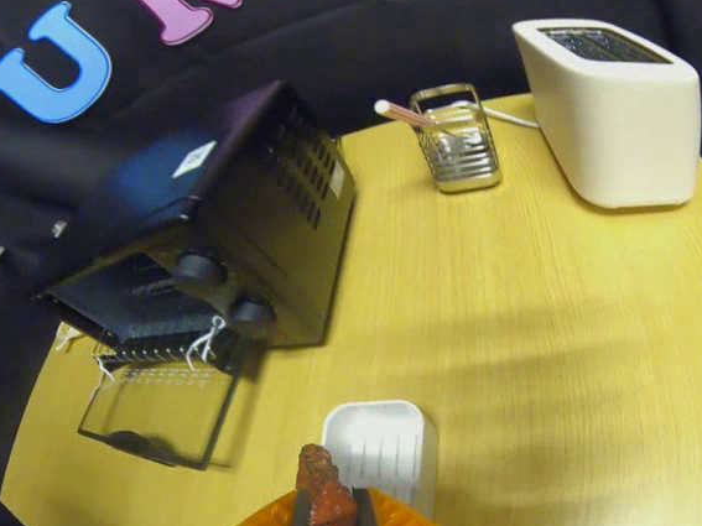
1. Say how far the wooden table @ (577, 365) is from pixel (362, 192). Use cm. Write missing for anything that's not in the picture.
Close to 36.7 cm.
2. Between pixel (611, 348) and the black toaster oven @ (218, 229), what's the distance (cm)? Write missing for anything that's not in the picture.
That's roughly 27.8 cm.
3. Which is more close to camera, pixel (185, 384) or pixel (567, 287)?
I'd say pixel (567, 287).
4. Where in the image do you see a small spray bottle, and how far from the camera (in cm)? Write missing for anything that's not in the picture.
missing
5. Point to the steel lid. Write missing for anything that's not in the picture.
missing
